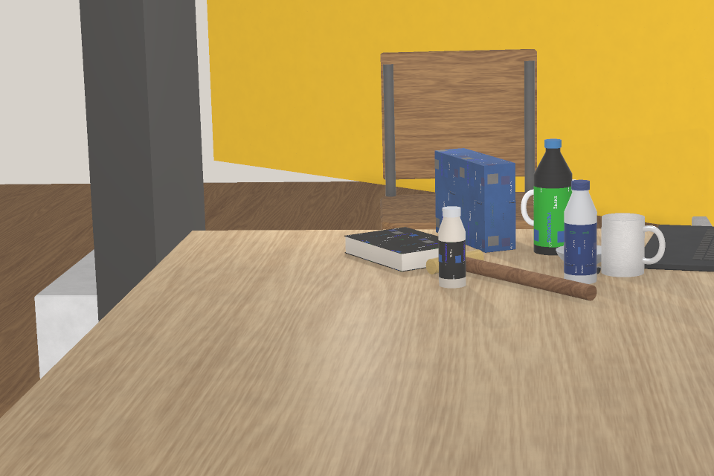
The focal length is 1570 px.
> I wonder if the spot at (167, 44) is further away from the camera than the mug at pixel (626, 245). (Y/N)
Y
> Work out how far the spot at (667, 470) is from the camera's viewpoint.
1.71 metres
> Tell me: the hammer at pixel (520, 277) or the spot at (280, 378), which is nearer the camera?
the spot at (280, 378)
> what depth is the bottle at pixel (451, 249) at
2.56 metres
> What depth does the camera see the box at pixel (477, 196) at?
2.84 metres
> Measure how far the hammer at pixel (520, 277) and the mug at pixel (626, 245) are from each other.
0.19 metres
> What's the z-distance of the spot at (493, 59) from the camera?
4.24 metres
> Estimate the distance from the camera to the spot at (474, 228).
2.86 metres
